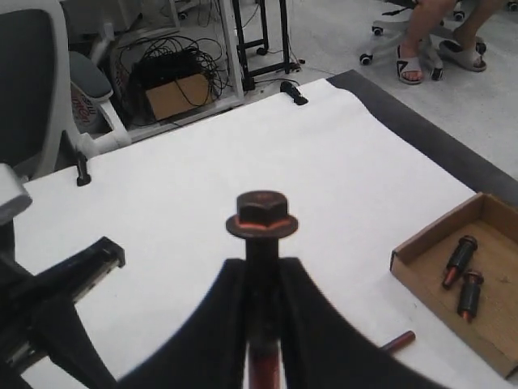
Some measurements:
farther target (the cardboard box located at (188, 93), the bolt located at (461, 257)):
the cardboard box
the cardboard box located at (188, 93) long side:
0.3 m
